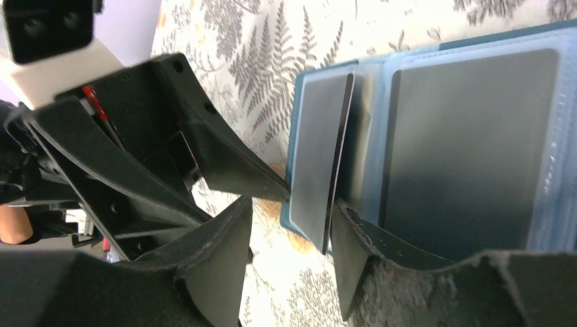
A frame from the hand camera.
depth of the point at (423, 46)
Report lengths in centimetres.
About 13.3 cm.

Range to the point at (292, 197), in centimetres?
About 18.9 cm.

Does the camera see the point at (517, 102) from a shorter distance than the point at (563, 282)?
No.

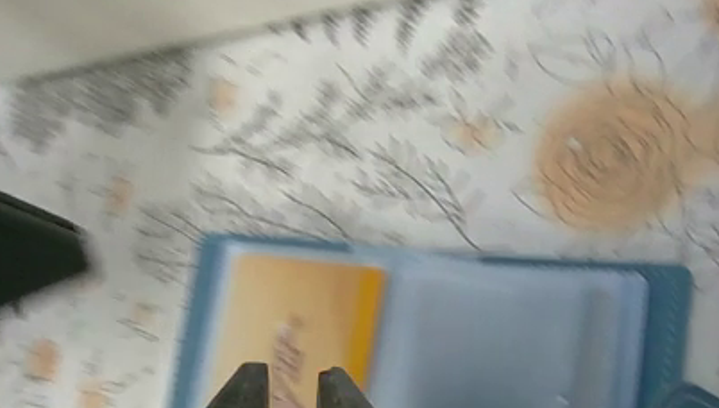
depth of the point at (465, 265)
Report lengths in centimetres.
About 23.8 cm.

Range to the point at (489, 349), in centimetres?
About 22.5 cm.

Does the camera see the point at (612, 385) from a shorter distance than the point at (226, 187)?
Yes.

